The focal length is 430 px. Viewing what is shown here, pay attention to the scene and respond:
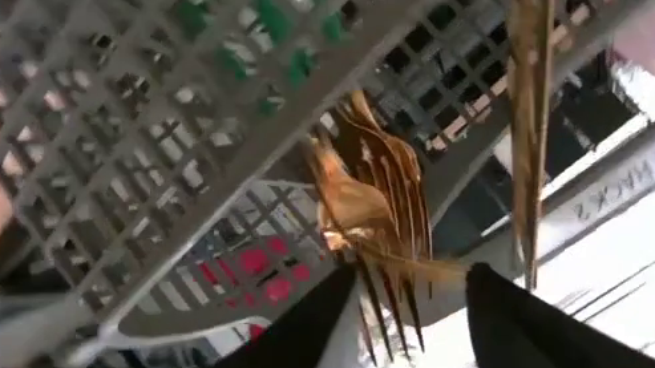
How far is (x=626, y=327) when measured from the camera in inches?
106.25

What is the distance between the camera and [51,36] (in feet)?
0.37

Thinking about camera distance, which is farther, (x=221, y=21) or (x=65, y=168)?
(x=65, y=168)

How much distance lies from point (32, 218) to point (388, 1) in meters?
0.11

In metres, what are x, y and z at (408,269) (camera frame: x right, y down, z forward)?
(0.027, 0.028, 0.140)

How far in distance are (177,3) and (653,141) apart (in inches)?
5.76

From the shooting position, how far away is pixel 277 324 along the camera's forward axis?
0.229ft

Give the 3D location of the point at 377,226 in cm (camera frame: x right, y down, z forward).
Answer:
(1.7, 1.4, 14.1)

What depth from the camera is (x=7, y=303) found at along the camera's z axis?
319 millimetres

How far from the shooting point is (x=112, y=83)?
103mm

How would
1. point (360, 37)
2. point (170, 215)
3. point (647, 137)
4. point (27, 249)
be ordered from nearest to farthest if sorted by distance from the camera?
point (360, 37) < point (170, 215) < point (647, 137) < point (27, 249)

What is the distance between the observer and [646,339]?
2.63 metres

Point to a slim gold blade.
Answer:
(530,121)

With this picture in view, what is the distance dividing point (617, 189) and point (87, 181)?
15.9 cm

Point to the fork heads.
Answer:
(383, 294)

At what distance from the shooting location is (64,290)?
1.115 feet

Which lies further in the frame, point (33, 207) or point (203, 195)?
point (33, 207)

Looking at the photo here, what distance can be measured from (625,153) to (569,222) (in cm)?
2.9

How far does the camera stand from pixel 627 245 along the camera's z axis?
9.333 ft
